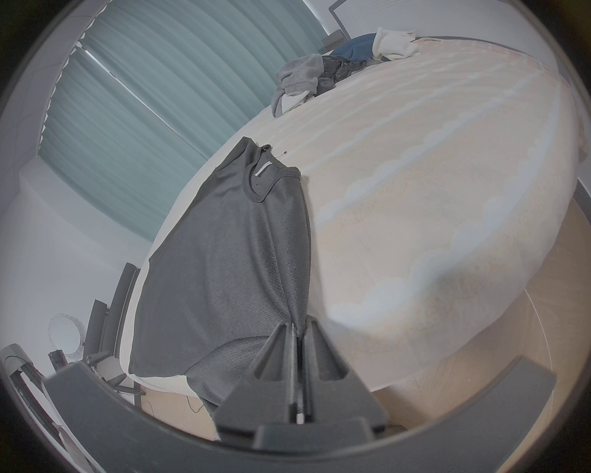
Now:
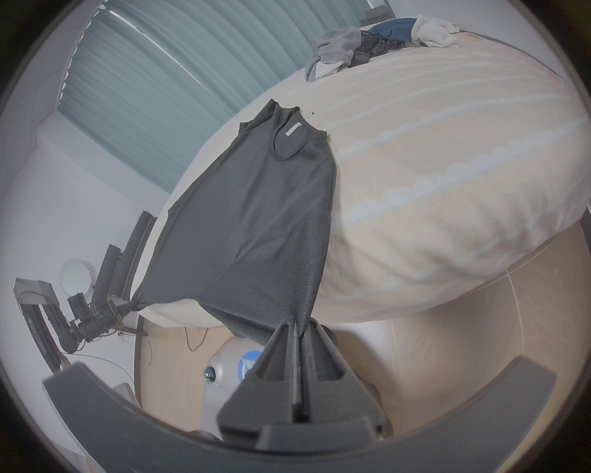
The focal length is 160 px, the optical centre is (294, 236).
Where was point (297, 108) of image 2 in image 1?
[268, 146]
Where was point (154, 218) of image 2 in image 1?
[138, 270]
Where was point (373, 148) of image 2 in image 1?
[373, 195]
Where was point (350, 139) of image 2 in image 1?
[337, 184]
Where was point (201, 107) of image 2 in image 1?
[175, 152]
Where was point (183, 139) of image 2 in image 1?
[160, 186]
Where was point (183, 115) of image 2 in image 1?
[159, 162]
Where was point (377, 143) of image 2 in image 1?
[377, 187]
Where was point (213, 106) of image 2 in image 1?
[187, 151]
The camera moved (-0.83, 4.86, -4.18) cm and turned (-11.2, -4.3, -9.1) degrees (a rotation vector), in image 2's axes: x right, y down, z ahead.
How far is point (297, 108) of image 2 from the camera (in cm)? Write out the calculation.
Same point in image 1: (268, 146)
Lens distortion: too large to triangulate
Depth by eye ≈ 28.9 cm
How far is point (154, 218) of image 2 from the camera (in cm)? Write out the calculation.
Same point in image 1: (138, 270)
Lens distortion: too large to triangulate
Depth by eye ≈ 183.3 cm
